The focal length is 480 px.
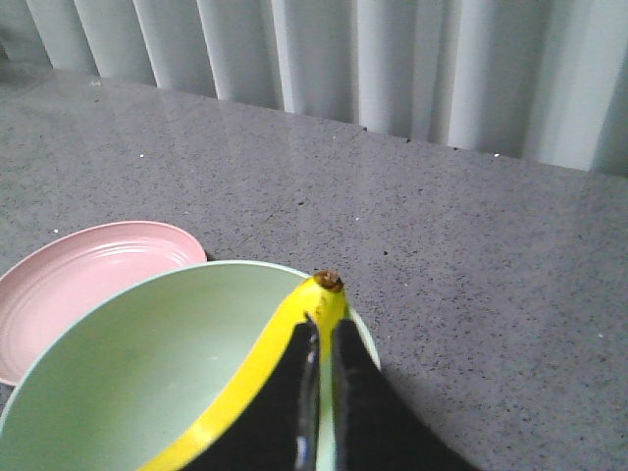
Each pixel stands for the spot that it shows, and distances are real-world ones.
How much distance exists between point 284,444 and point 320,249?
0.421 metres

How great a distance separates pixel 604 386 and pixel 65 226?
55.4 cm

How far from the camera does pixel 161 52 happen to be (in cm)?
85.1

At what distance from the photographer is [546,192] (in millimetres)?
538

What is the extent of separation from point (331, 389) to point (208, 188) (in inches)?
21.16

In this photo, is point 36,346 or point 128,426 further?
point 36,346

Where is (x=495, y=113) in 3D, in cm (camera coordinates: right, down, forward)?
(22.3, -14.1, 60.8)

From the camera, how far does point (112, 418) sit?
0.301 meters

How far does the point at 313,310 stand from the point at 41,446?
0.530ft

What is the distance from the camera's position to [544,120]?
1.916ft

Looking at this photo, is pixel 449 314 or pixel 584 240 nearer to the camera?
pixel 449 314

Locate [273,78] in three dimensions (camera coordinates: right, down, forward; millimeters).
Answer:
(-70, -231, 760)

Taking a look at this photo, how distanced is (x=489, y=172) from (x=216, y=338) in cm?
39.7

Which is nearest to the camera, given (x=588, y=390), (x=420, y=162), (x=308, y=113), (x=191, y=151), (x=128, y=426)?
(x=128, y=426)

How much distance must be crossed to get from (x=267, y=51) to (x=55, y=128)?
0.374 meters

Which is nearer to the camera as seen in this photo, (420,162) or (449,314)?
(449,314)

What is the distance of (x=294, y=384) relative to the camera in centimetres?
8.5

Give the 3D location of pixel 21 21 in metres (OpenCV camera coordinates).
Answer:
(-0.626, -0.431, 1.019)

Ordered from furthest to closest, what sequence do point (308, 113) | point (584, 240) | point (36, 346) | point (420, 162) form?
point (308, 113) → point (420, 162) → point (584, 240) → point (36, 346)

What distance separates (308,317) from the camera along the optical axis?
0.270 meters

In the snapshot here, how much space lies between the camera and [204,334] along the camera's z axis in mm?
336

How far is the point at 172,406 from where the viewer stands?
32.3 cm

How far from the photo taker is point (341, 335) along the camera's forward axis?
102 millimetres
